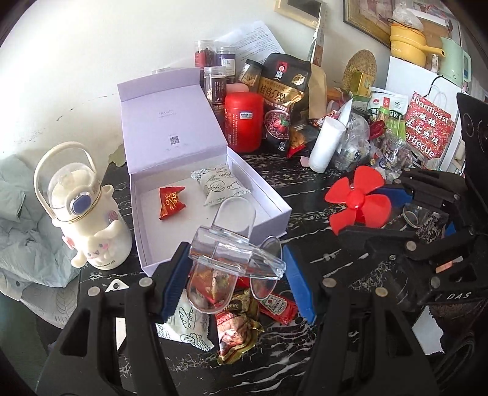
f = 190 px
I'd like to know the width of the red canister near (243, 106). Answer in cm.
around 9.4 cm
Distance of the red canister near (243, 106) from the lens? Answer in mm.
around 411 mm
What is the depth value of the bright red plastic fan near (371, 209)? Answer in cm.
around 9.8 cm
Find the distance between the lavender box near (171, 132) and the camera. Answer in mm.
around 382 mm
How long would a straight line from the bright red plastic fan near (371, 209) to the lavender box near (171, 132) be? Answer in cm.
around 39.6 cm
